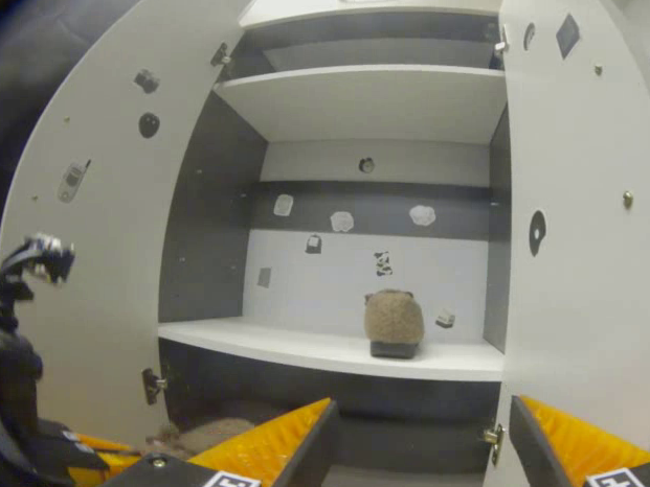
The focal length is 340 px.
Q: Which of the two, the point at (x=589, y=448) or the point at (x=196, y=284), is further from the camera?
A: the point at (x=196, y=284)
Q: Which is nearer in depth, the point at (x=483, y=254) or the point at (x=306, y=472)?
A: the point at (x=306, y=472)
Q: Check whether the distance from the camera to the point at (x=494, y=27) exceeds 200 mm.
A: yes
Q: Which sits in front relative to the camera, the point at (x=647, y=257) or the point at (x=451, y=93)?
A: the point at (x=647, y=257)
